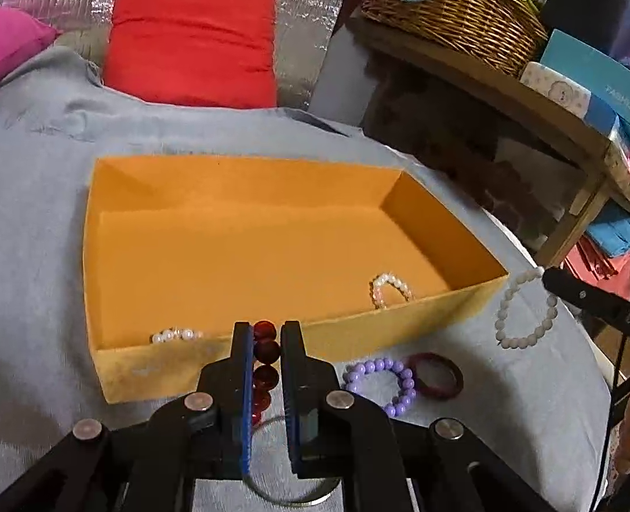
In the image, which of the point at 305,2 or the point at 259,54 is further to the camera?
the point at 305,2

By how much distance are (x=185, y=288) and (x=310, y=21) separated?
90.5cm

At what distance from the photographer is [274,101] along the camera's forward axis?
2.590 ft

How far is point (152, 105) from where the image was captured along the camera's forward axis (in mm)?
543

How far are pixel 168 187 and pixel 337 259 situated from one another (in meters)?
0.180

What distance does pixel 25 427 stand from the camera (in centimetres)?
14.1

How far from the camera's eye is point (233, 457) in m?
0.062

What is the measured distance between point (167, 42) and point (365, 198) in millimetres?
570

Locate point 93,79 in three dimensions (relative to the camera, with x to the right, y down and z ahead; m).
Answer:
(-0.383, -0.315, 0.481)

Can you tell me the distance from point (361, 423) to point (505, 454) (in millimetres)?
269

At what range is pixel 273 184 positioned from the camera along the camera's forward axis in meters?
0.370

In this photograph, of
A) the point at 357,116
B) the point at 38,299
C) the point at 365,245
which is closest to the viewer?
the point at 38,299

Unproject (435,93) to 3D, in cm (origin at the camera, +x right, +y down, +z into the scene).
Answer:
(41.1, -51.9, 103.2)

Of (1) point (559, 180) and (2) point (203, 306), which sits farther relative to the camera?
(1) point (559, 180)

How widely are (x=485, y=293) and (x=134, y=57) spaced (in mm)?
756

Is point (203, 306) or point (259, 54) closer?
point (203, 306)

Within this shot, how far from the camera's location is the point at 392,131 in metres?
1.152

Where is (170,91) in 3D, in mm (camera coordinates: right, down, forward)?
(-287, -340, 628)

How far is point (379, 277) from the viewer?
1.124 feet

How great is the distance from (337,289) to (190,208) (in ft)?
0.545

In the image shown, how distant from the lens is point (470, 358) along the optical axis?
12.36 inches

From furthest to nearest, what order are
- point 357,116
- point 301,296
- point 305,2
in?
point 357,116 > point 305,2 > point 301,296

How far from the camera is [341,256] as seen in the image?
361mm
